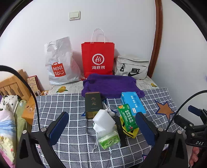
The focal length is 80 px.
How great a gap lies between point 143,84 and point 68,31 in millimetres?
756

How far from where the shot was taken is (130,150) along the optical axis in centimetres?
23.5

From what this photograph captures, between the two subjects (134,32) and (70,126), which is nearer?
(70,126)

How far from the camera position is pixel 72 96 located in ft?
1.438

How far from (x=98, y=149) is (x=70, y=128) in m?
0.149

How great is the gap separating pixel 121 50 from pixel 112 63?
8.39 inches

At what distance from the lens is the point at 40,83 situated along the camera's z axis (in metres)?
0.694

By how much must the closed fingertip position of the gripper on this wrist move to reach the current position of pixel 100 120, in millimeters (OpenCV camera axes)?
(-4, 64, 116)

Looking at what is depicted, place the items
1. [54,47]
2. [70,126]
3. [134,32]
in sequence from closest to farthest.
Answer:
[70,126] → [54,47] → [134,32]

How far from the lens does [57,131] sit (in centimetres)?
7.3

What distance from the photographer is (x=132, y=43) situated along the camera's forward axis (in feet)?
2.026

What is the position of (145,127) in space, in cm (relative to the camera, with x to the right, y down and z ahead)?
(5.1, 4.4, 7.5)

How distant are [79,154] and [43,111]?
0.299 metres

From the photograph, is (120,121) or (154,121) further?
(154,121)

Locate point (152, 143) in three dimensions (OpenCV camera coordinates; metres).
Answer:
(0.052, 0.055, 0.054)

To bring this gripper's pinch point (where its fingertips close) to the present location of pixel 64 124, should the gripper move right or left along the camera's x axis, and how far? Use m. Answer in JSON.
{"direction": "left", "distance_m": 0.050}

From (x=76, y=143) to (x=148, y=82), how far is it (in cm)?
71.3

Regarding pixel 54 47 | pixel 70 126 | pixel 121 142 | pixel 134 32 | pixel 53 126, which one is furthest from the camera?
pixel 134 32

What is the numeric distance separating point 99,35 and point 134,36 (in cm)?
33.3

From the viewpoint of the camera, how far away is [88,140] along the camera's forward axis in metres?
0.263

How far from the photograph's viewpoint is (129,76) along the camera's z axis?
606 mm

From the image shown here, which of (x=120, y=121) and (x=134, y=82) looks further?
(x=134, y=82)

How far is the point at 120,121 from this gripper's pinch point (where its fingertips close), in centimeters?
19.0

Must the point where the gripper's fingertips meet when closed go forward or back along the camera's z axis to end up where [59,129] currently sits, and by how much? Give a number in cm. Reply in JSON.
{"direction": "back", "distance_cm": 5.3}

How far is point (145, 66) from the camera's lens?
2.023 feet

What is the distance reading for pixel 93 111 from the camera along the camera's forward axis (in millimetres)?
321

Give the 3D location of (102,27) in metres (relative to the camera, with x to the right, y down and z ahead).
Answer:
(0.001, -0.503, 0.501)
